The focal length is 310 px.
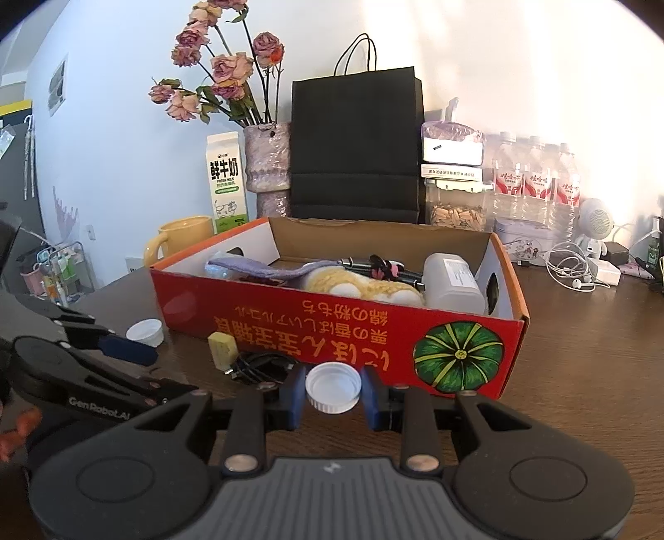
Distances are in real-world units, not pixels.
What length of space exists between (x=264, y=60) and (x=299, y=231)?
0.347 meters

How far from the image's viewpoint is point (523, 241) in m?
0.438

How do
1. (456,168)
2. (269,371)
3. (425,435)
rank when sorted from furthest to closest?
1. (456,168)
2. (269,371)
3. (425,435)

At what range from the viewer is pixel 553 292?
355mm

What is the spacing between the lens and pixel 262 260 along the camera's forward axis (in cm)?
44.8

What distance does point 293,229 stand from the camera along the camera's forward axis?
451 mm

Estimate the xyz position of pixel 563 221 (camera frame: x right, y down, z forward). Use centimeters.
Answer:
(44.5, -15.1, 46.2)

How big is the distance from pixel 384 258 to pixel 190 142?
754mm

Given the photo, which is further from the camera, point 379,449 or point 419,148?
point 419,148

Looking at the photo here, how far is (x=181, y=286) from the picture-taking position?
0.848 feet

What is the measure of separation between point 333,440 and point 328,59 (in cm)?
72.2

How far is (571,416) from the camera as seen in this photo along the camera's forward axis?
16.9 cm

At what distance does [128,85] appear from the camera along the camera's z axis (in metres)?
0.772

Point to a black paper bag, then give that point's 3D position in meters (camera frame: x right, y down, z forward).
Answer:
(356, 145), at (0.042, -0.279, 0.510)

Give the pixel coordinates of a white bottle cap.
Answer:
[333, 387]

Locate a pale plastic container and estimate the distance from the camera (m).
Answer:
(452, 283), 0.222 m

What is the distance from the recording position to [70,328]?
16.0cm

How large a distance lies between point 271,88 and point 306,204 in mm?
304

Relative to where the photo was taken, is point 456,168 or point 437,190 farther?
point 437,190

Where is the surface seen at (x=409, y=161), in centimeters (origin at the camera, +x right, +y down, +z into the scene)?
(13.0, -23.6, 47.9)
